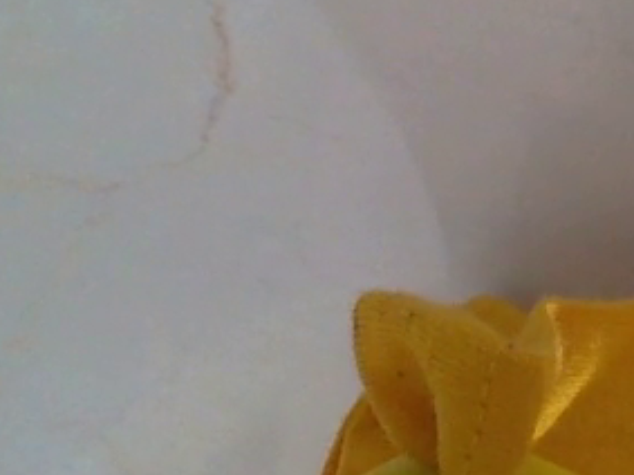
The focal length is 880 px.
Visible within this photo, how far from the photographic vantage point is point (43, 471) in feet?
0.69

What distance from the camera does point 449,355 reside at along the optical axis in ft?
0.26

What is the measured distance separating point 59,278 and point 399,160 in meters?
0.08

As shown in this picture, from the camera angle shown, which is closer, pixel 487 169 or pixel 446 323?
pixel 446 323

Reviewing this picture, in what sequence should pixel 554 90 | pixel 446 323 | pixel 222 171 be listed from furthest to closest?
pixel 222 171, pixel 554 90, pixel 446 323

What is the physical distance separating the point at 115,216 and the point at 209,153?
26 millimetres

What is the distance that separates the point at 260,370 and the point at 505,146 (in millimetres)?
68

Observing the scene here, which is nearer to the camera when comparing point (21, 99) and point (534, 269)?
point (534, 269)

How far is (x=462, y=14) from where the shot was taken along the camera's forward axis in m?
0.15

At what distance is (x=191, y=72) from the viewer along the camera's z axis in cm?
17.1

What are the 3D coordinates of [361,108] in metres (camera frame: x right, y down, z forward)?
(0.008, -0.024, 0.160)

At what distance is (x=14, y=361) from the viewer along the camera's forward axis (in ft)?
0.67

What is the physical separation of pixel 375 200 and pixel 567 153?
0.04m

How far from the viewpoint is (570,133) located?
0.15 m

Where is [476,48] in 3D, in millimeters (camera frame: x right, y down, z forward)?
(28, -33, 150)

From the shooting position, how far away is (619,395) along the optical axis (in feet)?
0.41

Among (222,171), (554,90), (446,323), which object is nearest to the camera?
(446,323)

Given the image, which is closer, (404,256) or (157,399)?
(404,256)

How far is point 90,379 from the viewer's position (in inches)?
7.81

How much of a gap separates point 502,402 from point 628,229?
83 millimetres

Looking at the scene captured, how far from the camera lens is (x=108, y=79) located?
0.585ft

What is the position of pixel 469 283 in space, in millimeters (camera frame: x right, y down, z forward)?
(28, 8, 161)
